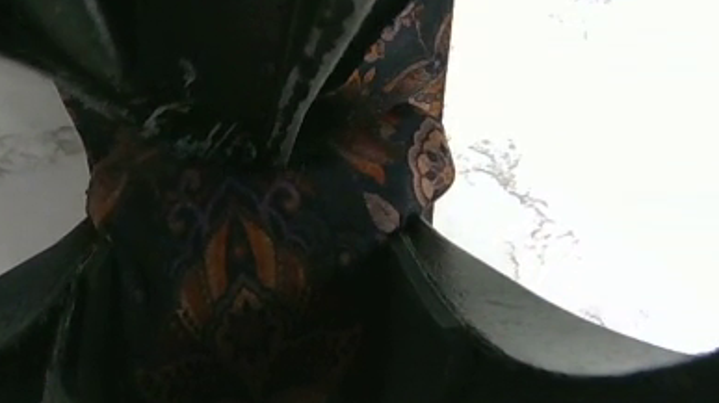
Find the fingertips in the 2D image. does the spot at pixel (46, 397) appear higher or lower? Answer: lower
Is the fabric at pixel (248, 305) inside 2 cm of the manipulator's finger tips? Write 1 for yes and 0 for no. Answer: 0
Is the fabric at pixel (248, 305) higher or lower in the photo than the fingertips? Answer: lower
